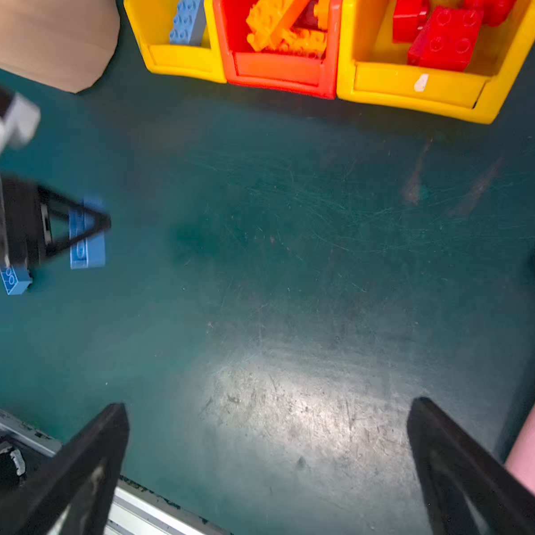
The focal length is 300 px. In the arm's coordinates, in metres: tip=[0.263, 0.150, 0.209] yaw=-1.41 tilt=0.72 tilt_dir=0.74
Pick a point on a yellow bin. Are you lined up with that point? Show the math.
Yellow bin: at (182, 63)
Where the gripper would land if it went straight down: (347, 331)
Gap right in the image ≈ -0.158 m
Gap up in the image ≈ 0.266 m
Image right, in the arm's axes = (cos(yaw), sin(yaw)) = (cos(-1.41), sin(-1.41)) = (0.160, -0.987)
Image up, in the arm's axes = (-sin(yaw), cos(yaw)) = (0.987, 0.160)
Move = gap right × image right + gap up × image up = -0.158 × (0.160, -0.987) + 0.266 × (0.987, 0.160) = (0.237, 0.199) m
Goal = tip + move = (0.263, 0.150) + (0.237, 0.199) = (0.500, 0.349) m
Length of the move = √(0.237² + 0.199²) = 0.309 m
Lined up (within 0.02 m)? 0.309 ≥ 0.02, so no
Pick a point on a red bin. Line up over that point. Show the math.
Red bin: at (279, 72)
Where the gripper would land if it went straight down: (347, 331)
Gap right in the image ≈ -0.047 m
Gap up in the image ≈ 0.222 m
Image right, in the arm's axes = (cos(yaw), sin(yaw)) = (cos(-1.41), sin(-1.41)) = (0.160, -0.987)
Image up, in the arm's axes = (-sin(yaw), cos(yaw)) = (0.987, 0.160)
Move = gap right × image right + gap up × image up = -0.047 × (0.160, -0.987) + 0.222 × (0.987, 0.160) = (0.212, 0.082) m
Goal = tip + move = (0.263, 0.150) + (0.212, 0.082) = (0.475, 0.232) m
Length of the move = √(0.212² + 0.082²) = 0.227 m
Already lined up (within 0.02 m)? 0.227 ≥ 0.02, so no
